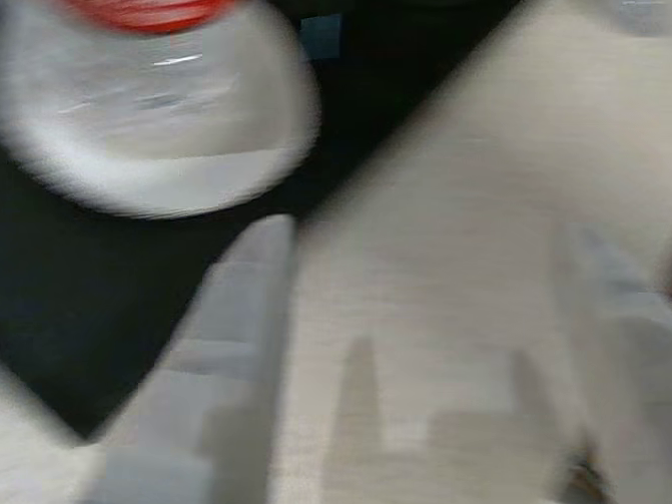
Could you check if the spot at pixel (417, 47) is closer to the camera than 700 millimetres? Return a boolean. True
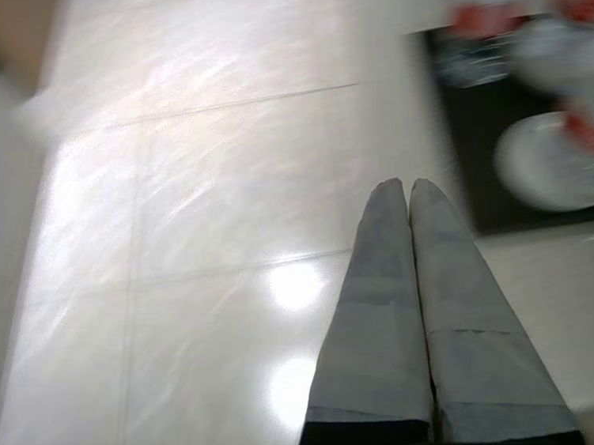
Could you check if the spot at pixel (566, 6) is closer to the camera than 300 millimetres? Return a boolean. False
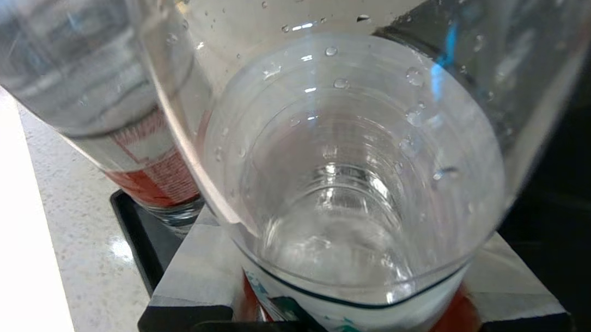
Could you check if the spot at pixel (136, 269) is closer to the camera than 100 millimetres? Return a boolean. False
